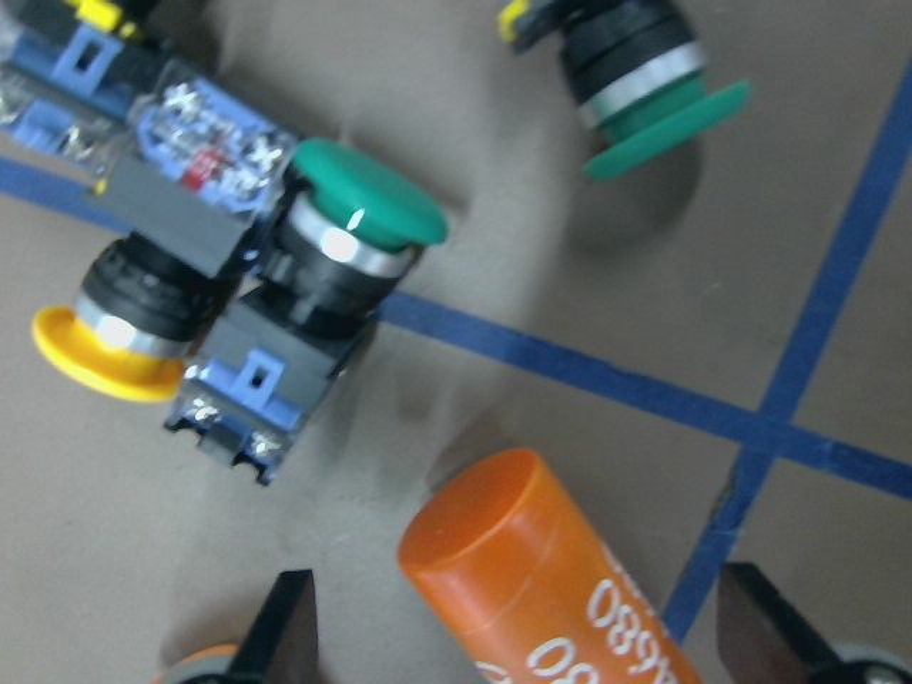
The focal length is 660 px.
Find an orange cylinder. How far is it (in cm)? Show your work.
Pixel: (505, 556)
Edge pixels: (473, 657), (610, 555)
Apparent size = sqrt((610 - 473)**2 + (657 - 555)**2) = 171 px
True size ~ 4.3 cm
Distance from the camera = focal length * true size / apparent size = 660 * 4.3 / 171 = 16.6 cm
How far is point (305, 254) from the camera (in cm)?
14.7
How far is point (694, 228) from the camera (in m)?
0.175
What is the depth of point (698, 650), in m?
0.205
